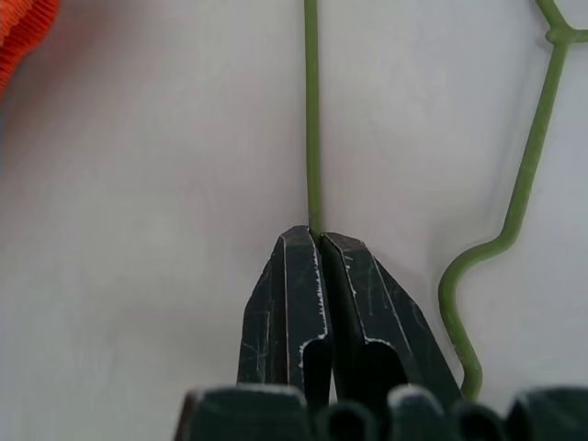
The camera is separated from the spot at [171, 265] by 11.1 centimeters.
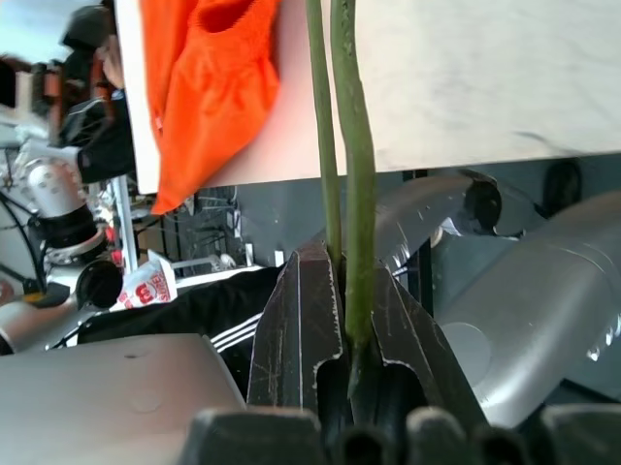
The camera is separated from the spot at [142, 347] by 30.3 centimeters.
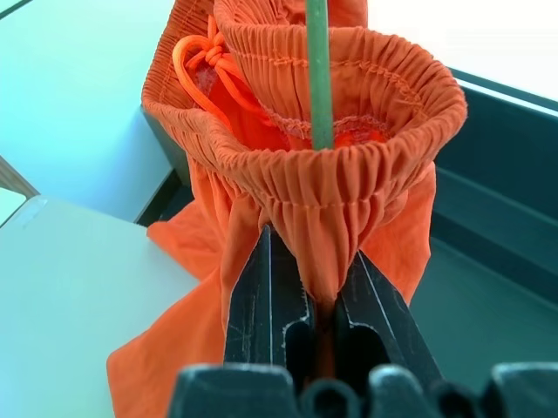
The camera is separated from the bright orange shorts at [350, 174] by 5.8 centimeters.
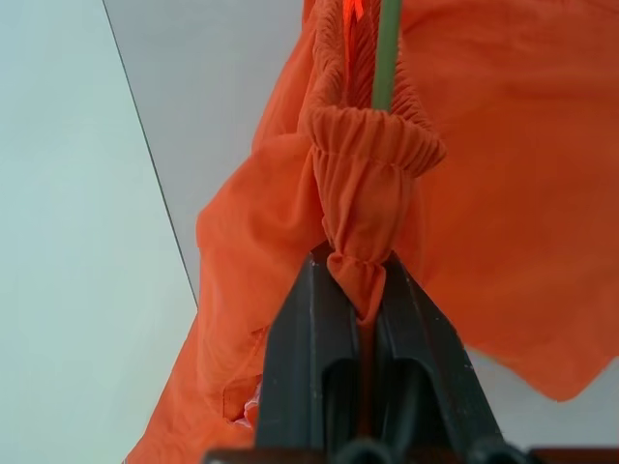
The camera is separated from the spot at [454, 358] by 6.2 centimeters.
